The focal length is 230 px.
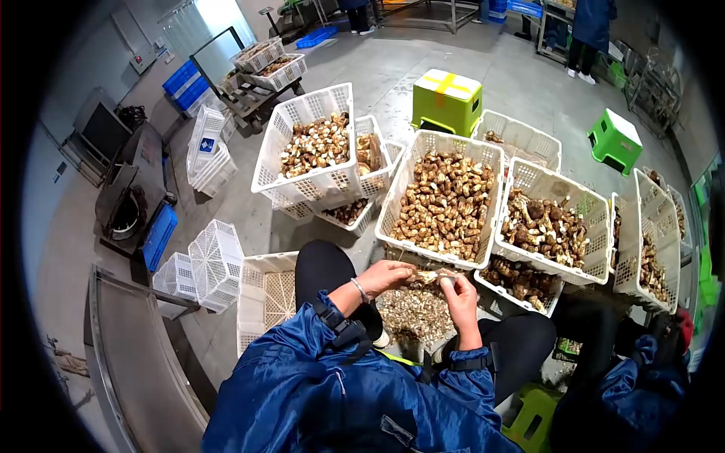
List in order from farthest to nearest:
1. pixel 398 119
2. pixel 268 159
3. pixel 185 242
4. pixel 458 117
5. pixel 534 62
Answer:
1. pixel 534 62
2. pixel 185 242
3. pixel 398 119
4. pixel 458 117
5. pixel 268 159

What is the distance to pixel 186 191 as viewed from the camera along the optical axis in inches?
76.19

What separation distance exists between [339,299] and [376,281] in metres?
0.081

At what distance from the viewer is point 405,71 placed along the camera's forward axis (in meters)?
1.819

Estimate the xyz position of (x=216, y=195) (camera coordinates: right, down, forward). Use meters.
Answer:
(-1.318, -0.232, 1.579)

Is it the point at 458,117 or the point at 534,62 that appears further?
the point at 534,62

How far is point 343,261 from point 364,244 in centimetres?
42.2

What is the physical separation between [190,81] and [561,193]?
6524mm

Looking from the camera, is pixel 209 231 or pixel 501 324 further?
pixel 209 231

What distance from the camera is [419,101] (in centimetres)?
118.8

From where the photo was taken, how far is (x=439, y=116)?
3.849 ft

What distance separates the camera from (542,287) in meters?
0.665

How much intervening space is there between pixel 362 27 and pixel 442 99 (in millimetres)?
3356

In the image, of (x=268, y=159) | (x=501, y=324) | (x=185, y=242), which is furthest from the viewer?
(x=185, y=242)

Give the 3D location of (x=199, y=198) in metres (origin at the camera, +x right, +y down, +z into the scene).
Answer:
(-1.579, -0.224, 1.632)

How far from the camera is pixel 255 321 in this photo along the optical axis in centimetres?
94.3

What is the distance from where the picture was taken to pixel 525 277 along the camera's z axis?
716 mm

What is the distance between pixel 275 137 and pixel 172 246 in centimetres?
190.8

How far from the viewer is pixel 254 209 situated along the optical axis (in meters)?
1.342

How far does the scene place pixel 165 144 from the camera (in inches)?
137.59

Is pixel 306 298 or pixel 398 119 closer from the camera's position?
pixel 306 298

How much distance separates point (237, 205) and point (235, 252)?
1.339 feet

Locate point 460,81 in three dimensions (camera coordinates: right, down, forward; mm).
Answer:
(478, -794, 1049)
